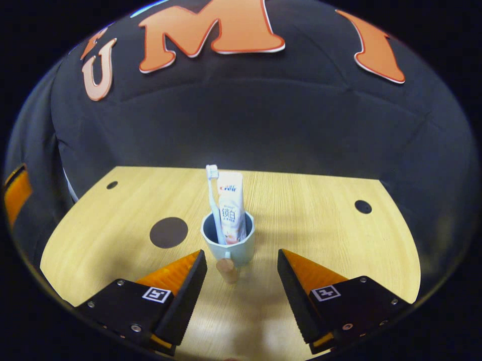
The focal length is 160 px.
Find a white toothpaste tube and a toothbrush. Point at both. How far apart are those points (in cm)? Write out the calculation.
White toothpaste tube: at (229, 179), depth ~ 20.6 cm
Toothbrush: at (211, 168), depth ~ 22.7 cm
Offset across the image ~ 3.3 cm
Depth offset = 22.7 - 20.6 = 2.1 cm
Total distance = sqrt(offset across the image**2 + depth offset**2) = sqrt(3.3**2 + 2.1**2) = 3.9 cm
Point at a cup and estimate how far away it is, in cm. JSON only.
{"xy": [238, 252], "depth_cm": 20.7}
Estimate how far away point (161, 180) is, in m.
0.493
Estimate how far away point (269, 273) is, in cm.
22.8
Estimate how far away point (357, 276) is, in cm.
18.2
